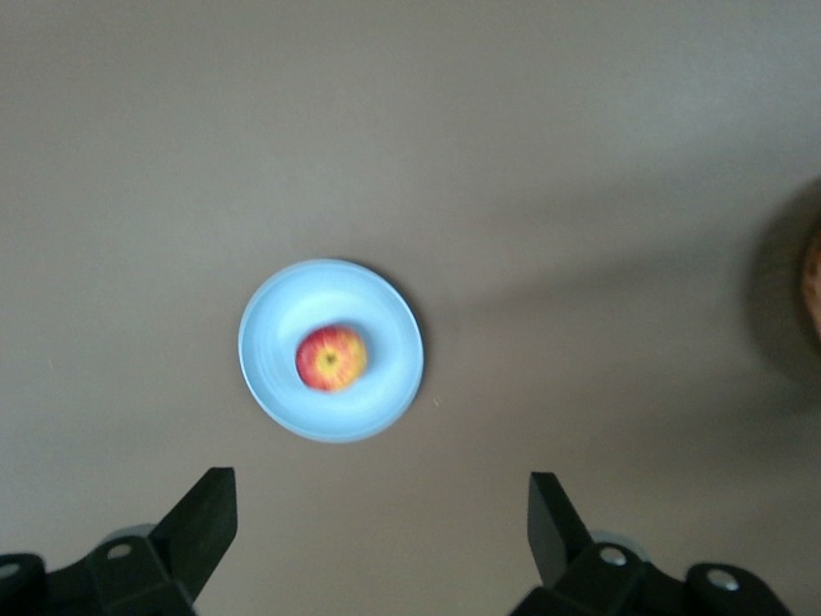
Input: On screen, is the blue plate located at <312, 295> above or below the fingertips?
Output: Above
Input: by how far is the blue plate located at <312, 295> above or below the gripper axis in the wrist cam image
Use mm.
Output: Up 48 mm
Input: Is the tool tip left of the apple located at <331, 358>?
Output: No
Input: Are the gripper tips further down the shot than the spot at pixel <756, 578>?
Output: No
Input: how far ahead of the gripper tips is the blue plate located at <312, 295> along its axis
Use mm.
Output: 382 mm
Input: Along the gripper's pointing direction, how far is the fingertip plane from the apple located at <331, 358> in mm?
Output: 325 mm
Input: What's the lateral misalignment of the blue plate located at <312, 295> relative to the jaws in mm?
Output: Left 101 mm
